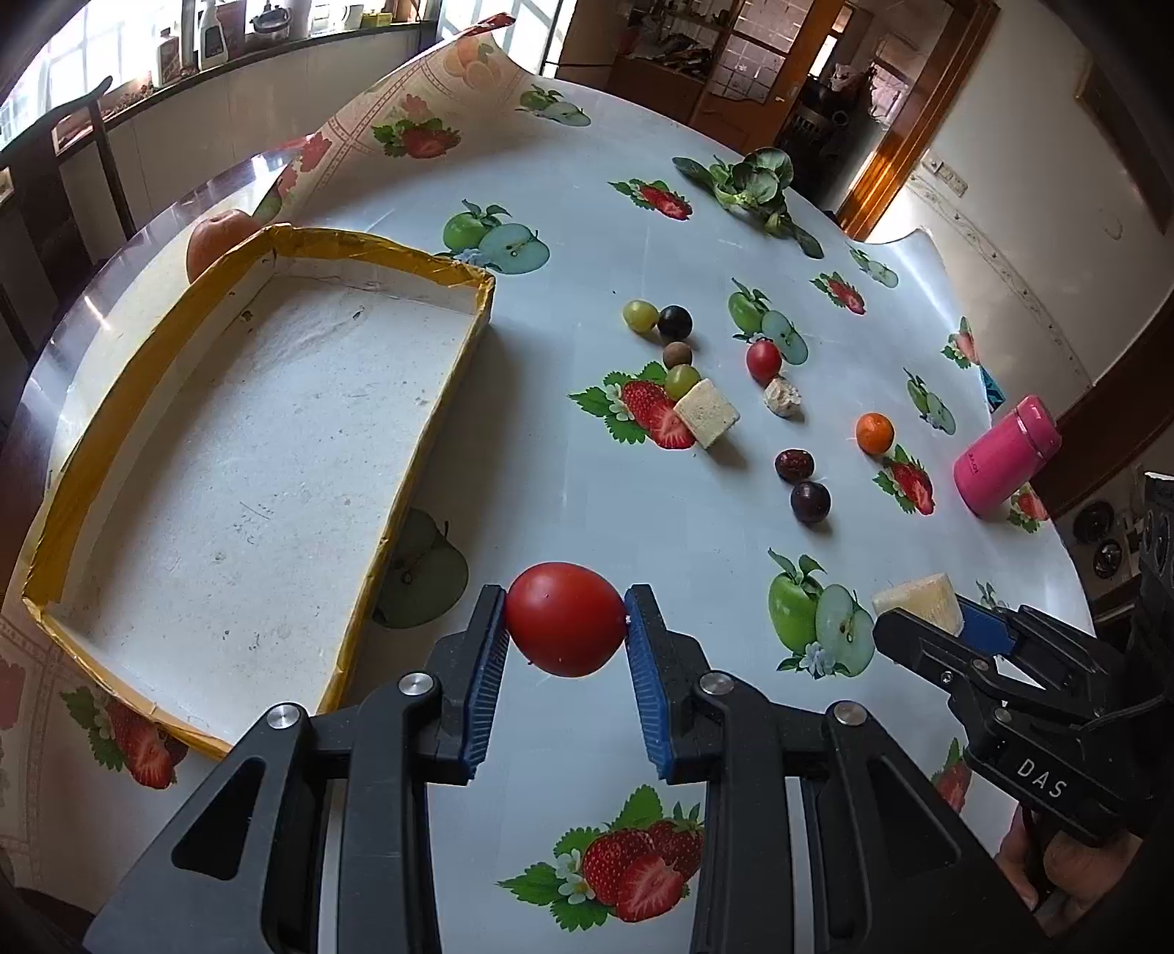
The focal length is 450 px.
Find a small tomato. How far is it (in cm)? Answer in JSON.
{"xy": [763, 360], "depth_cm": 32.3}
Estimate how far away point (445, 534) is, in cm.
21.6
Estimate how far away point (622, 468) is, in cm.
26.2
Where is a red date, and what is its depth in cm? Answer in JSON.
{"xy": [793, 464], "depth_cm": 27.9}
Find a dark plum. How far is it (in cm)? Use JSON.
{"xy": [809, 501], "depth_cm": 26.0}
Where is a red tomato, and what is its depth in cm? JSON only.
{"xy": [565, 618], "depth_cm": 10.6}
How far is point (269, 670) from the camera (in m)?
0.159
